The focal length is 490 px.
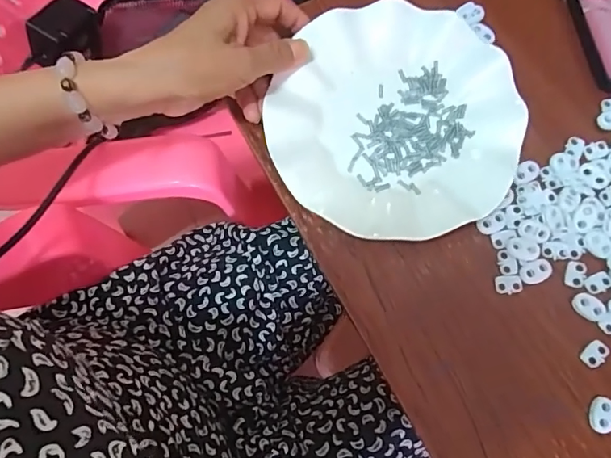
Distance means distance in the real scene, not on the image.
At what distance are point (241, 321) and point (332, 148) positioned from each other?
0.633 feet

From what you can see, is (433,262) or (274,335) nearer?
(433,262)

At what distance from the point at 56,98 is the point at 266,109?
0.138 metres

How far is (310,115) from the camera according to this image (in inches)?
14.84

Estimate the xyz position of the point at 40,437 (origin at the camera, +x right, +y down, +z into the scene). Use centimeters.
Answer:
(-10.9, 8.6, 20.1)

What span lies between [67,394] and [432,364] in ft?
0.735

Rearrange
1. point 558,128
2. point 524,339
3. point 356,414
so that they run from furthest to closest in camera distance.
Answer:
1. point 356,414
2. point 558,128
3. point 524,339

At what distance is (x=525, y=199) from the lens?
356 millimetres

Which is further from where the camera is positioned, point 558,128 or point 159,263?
point 159,263

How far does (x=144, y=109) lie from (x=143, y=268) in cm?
18.6

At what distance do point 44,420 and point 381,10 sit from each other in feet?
1.156

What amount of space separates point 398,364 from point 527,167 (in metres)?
0.176

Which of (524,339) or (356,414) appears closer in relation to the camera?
(524,339)

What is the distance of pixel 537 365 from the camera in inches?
13.01

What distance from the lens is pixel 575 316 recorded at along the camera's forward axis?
0.337 m

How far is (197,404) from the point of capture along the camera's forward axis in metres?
0.408

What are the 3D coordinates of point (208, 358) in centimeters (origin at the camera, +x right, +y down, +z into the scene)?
(-8.8, 11.8, 44.5)

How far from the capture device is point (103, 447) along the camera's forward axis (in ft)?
0.709

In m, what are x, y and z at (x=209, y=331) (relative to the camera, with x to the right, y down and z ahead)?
(-0.089, 0.095, 0.453)

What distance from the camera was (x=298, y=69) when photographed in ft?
1.227

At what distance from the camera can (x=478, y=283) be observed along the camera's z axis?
0.346 meters

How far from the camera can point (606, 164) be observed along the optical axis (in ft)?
1.192

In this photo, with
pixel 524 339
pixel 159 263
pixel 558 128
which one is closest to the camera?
pixel 524 339
